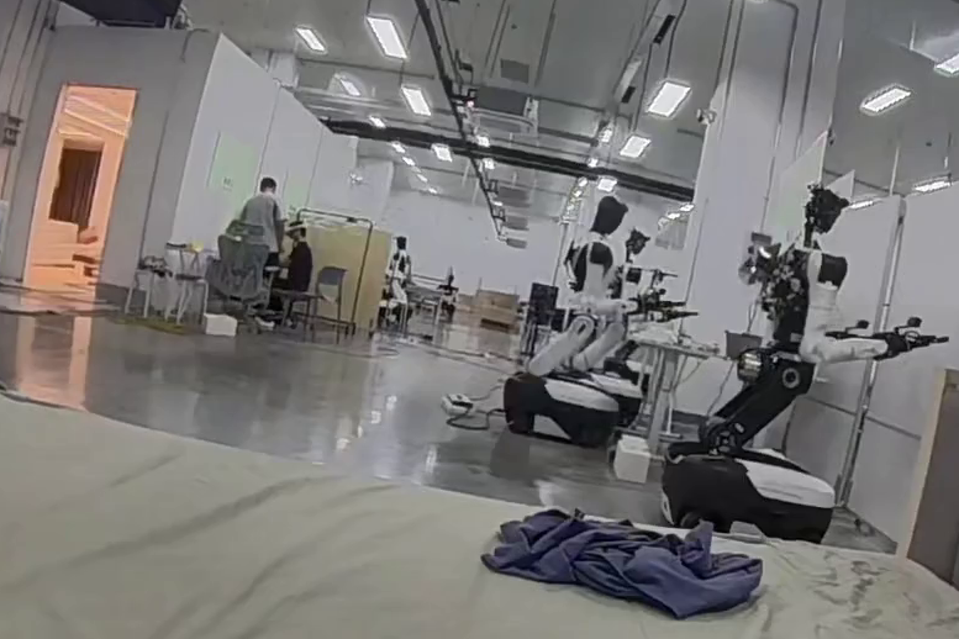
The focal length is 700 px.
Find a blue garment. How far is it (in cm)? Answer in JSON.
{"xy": [632, 564], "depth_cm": 84.0}
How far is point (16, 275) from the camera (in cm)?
581.5
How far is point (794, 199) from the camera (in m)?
4.32
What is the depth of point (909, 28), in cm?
640.1
